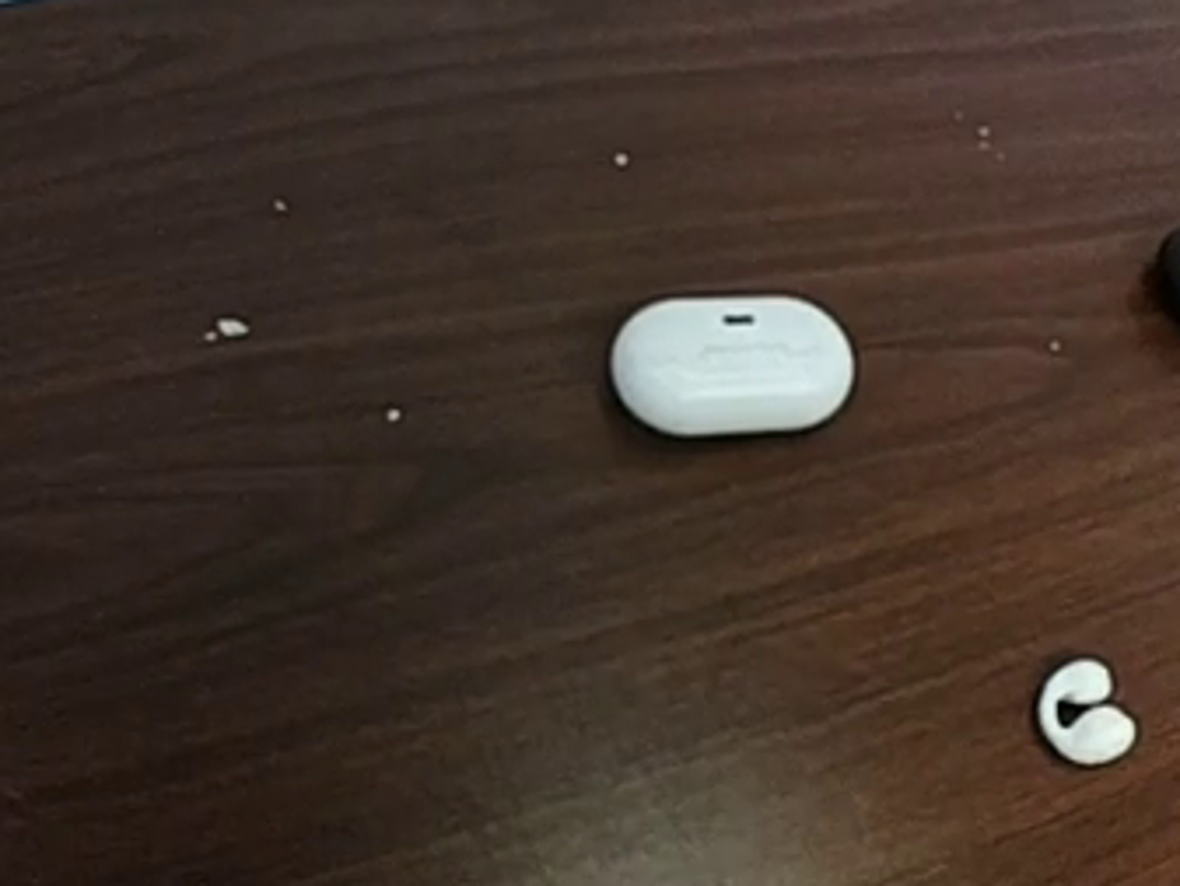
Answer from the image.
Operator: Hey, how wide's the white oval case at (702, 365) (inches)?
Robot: 1.4 inches
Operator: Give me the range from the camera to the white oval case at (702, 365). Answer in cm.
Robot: 31.0 centimeters
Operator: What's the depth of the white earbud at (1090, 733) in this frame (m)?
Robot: 0.282 meters
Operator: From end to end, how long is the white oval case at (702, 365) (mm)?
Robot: 66 millimeters
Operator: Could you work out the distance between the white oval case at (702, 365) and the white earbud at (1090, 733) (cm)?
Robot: 14.0 centimeters
